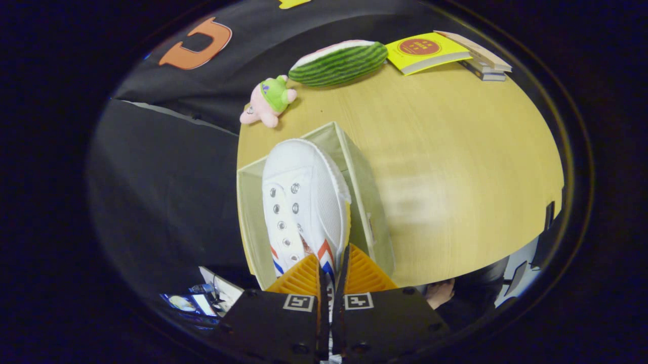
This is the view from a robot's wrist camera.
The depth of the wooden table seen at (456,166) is 0.249 meters.
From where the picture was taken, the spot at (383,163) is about 0.319 meters away.
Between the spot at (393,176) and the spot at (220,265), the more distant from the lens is the spot at (220,265).
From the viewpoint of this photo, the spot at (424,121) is 0.288 meters away.
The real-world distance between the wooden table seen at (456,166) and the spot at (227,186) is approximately 1.015 meters.
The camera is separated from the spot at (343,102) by 0.385 meters.
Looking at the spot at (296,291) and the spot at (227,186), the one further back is the spot at (227,186).
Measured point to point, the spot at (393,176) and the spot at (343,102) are 0.262 meters apart.
